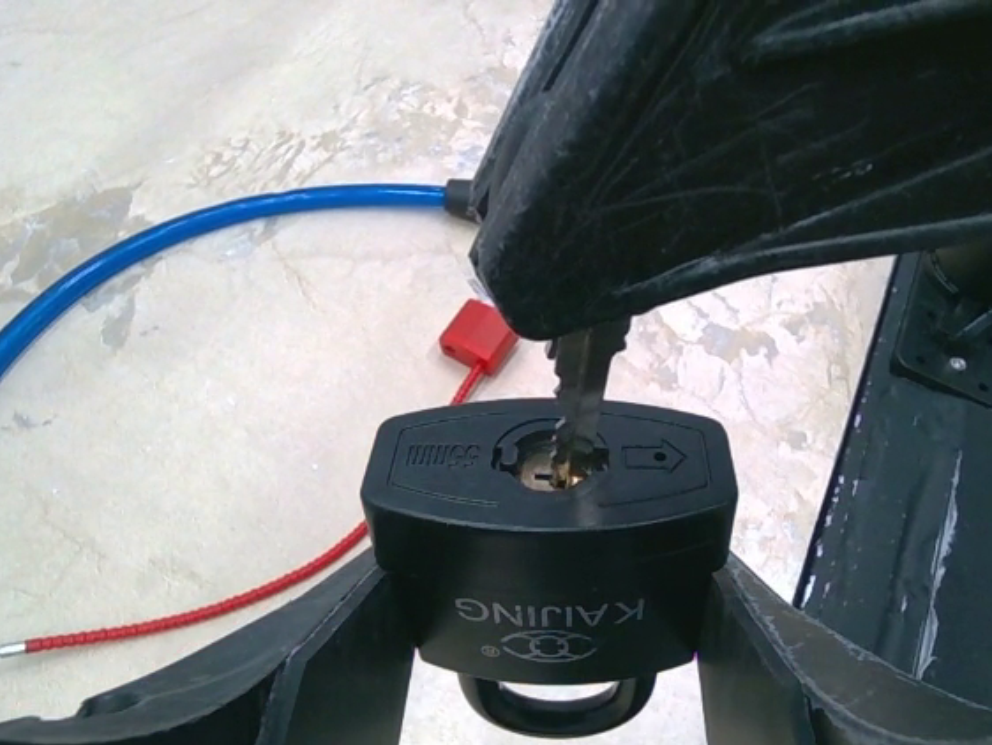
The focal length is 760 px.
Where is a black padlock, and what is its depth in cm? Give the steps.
Pixel: (551, 578)
Edges: (382, 567), (719, 567)
Size in pixels = 719 - 382 = 337 px
Physical size: about 5.3 cm
Distance from the camera = focal length * physical size / size in pixels = 760 * 5.3 / 337 = 12.0 cm
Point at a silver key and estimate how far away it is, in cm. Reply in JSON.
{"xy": [588, 369], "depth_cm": 10.0}
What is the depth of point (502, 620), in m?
0.119
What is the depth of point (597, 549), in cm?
10.9
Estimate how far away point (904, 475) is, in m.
0.420
